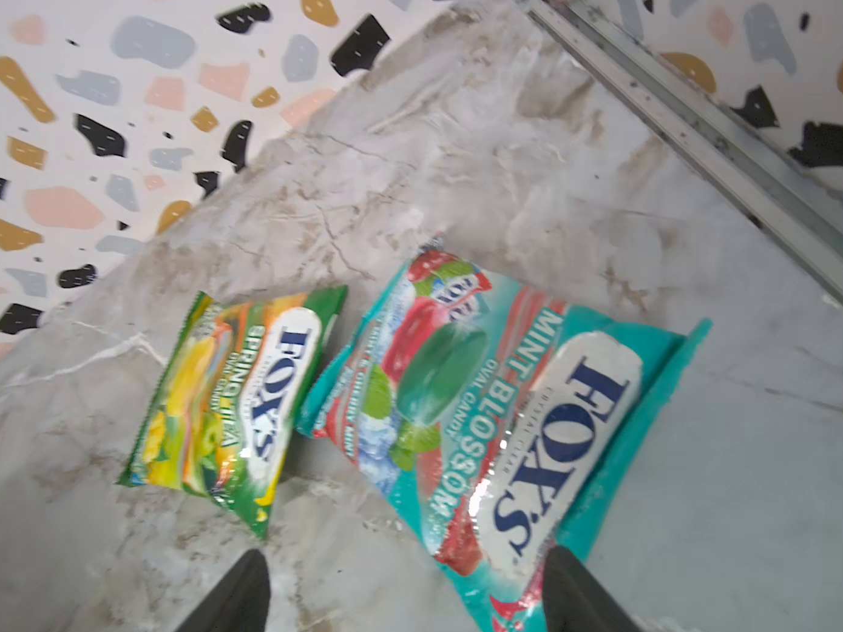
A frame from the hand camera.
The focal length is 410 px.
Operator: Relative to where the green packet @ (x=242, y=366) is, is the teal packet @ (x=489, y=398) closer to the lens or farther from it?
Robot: closer
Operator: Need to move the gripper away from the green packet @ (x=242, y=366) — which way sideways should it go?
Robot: right
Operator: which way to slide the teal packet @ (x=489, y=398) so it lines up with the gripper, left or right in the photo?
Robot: left
